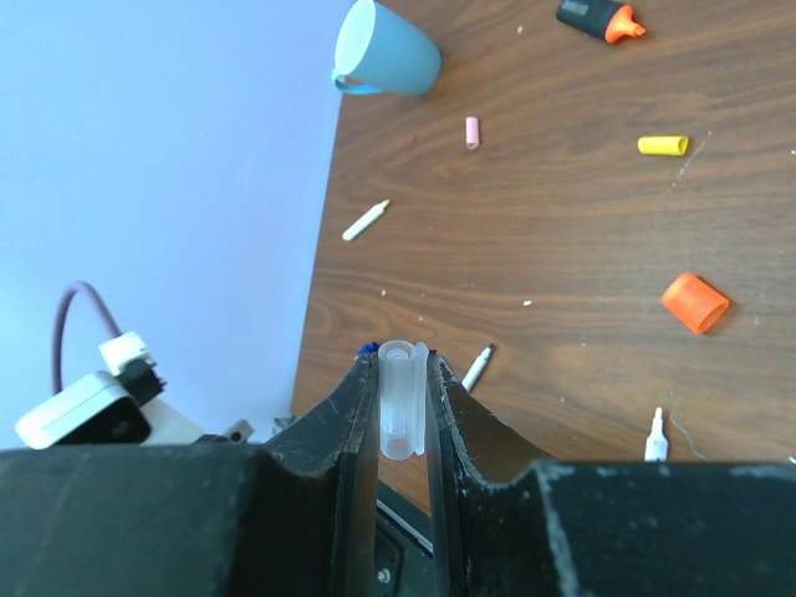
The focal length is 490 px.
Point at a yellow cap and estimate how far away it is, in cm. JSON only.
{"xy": [651, 146], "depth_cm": 34.2}
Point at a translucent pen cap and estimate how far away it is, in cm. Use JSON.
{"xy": [402, 360], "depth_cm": 13.9}
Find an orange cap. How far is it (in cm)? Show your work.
Pixel: (694, 304)
Opposite edges: (674, 282), (715, 321)
Apparent size = sqrt((715 - 674)^2 + (321 - 282)^2) = 57 px
Real size ≈ 3.3 cm
Distance = focal length * real size / apparent size = 490 * 3.3 / 57 = 28.4 cm
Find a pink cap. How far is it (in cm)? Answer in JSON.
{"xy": [470, 123], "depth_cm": 50.5}
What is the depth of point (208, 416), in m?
0.766
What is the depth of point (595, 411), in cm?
36.1
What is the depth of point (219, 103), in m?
0.724
